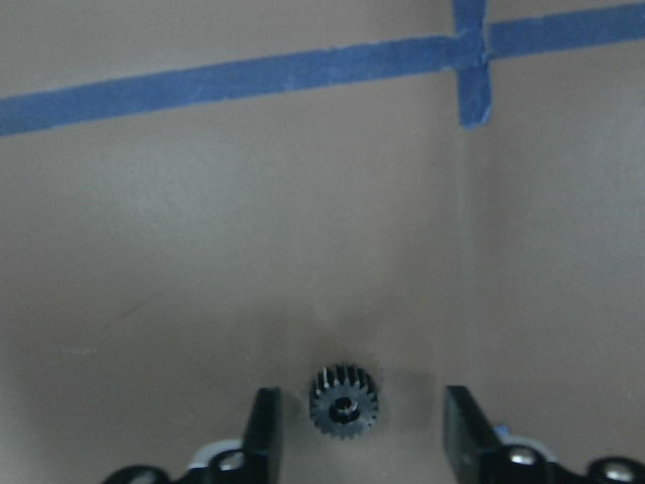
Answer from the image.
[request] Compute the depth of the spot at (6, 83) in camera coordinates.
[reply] 13.0 cm.
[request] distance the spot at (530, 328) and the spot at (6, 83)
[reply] 17.4 cm.
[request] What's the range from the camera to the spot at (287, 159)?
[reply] 13.8 cm.
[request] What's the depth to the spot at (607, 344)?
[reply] 15.6 cm.
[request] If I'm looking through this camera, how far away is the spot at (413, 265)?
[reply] 14.7 cm.
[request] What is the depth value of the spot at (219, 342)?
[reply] 15.0 cm.
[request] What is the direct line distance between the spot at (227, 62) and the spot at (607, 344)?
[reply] 15.1 cm.
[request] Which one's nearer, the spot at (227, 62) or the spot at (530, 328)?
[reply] The spot at (227, 62).
